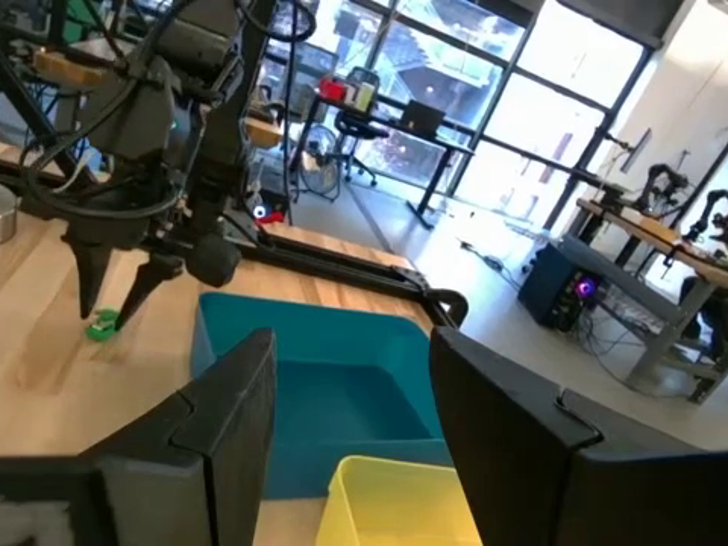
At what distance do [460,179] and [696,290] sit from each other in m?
2.469

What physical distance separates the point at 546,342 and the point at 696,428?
36.04 inches

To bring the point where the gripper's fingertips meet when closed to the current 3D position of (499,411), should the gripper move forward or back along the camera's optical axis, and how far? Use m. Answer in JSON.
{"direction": "back", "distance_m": 0.033}

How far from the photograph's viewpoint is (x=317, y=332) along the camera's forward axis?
529 mm

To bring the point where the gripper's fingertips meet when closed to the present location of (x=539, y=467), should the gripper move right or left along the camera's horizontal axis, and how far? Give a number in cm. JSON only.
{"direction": "right", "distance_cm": 2.3}

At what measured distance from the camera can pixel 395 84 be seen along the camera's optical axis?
15.428ft

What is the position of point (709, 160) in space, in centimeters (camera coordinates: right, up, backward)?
(303.7, 100.0, -463.8)

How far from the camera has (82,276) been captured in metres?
0.409

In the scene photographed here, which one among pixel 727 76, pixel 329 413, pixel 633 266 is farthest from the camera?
pixel 727 76

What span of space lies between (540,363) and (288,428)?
111.70 inches

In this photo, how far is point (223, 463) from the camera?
0.213ft

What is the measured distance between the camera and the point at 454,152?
5015 millimetres

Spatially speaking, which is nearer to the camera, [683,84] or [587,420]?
[587,420]

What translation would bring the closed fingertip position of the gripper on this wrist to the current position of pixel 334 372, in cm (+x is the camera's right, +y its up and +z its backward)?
(-3.4, -9.0, -43.3)

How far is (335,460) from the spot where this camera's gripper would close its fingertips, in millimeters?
278

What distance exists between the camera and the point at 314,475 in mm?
363

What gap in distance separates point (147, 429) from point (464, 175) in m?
5.249

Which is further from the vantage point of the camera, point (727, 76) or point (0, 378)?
point (727, 76)

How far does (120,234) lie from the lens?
344mm

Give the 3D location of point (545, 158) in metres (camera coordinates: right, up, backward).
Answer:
(1.789, 1.141, -5.094)

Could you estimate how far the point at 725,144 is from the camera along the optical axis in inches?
180.68

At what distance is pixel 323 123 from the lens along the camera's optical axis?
15.498 ft

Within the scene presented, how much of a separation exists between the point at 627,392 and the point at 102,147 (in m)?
3.396

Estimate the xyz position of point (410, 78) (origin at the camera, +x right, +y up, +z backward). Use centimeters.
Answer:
(42.4, 183.2, -469.4)

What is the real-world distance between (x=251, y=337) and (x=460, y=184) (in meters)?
5.213

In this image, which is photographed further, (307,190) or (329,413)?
(307,190)

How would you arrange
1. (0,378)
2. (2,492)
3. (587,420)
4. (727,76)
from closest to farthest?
(2,492) → (587,420) → (0,378) → (727,76)
